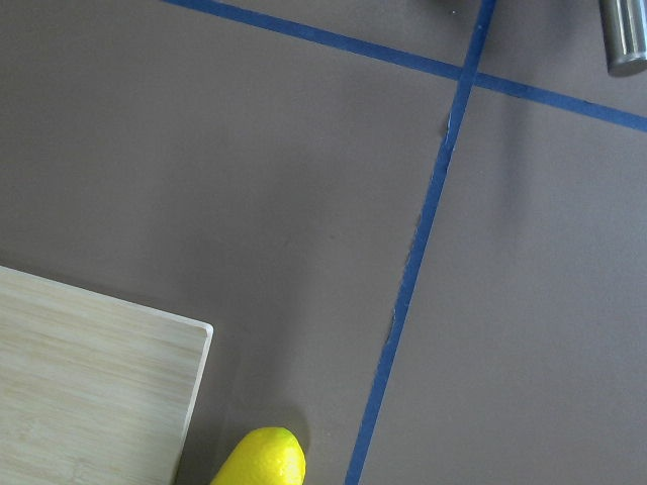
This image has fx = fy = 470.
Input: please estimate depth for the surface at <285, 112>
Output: It's about 0.342m away.
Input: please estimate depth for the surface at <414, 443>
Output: It's about 0.340m away.
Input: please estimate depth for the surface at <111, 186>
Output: It's about 0.346m away.
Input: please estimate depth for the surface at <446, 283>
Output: It's about 0.340m away.
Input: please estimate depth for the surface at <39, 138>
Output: It's about 0.347m away.
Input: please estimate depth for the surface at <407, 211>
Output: It's about 0.340m away.
